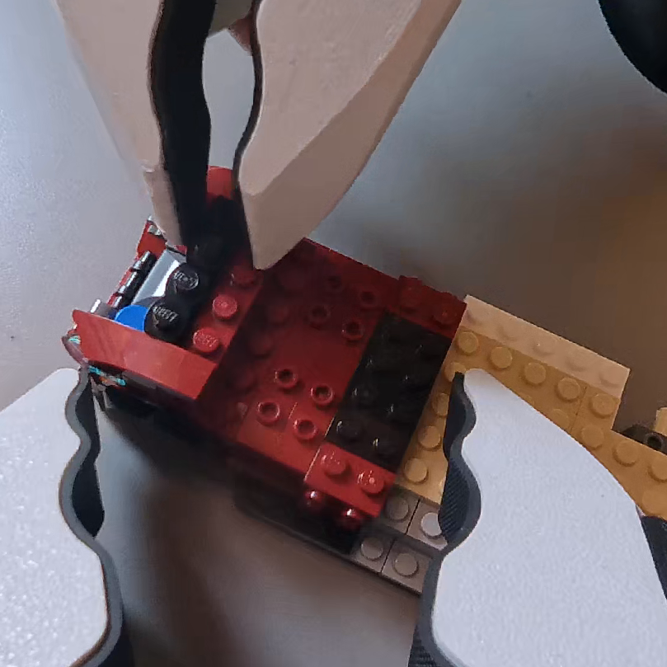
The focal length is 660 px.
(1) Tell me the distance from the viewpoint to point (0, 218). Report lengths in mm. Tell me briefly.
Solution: Roughly 168 mm.
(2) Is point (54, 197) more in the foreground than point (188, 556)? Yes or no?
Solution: no
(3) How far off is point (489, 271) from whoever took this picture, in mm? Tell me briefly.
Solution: Close to 185 mm.
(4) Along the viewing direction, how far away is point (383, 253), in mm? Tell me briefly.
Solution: About 182 mm from the camera.
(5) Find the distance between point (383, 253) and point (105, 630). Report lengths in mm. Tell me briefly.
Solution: Best guess: 132 mm.
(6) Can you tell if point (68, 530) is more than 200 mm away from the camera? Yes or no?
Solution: no
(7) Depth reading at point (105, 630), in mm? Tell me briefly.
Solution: Maybe 67 mm.
